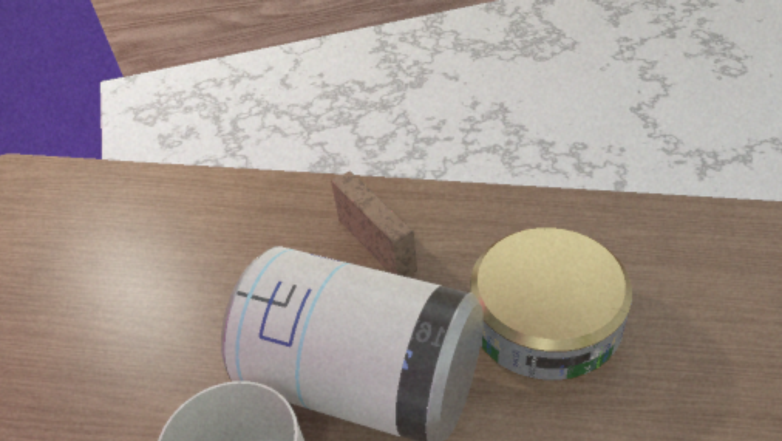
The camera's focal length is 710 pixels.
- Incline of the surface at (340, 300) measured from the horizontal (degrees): 6
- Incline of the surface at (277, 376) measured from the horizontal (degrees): 74
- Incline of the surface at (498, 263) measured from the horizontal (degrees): 0
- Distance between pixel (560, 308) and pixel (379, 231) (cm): 11.4
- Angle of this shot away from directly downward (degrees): 46
